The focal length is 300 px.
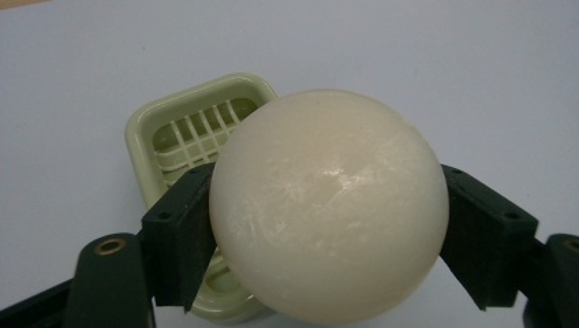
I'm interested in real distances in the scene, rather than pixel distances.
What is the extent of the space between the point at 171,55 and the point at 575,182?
292 millimetres

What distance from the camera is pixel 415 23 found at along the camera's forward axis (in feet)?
0.845

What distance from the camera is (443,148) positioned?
0.644ft

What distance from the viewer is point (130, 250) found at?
63mm

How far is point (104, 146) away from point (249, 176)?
0.517 feet

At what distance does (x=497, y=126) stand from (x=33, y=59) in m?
0.343

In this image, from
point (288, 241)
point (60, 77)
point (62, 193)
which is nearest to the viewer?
point (288, 241)

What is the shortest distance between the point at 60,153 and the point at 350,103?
0.191m

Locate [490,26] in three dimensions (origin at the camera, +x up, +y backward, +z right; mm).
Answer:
(122, -260, 178)

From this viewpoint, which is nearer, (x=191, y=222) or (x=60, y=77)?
(x=191, y=222)

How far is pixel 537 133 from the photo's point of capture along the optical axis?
0.205 metres

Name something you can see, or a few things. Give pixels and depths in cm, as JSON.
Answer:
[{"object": "green soap dish", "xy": [185, 137], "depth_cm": 17.5}, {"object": "cream ball", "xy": [329, 205], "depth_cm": 6.7}]

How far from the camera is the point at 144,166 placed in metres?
0.147

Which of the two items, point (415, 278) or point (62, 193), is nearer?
point (415, 278)

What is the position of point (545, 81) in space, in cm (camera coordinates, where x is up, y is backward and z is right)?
(6.5, -22.9, 19.9)

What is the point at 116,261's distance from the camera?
0.060 metres

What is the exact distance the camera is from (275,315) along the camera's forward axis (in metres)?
0.145

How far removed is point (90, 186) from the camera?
0.571ft
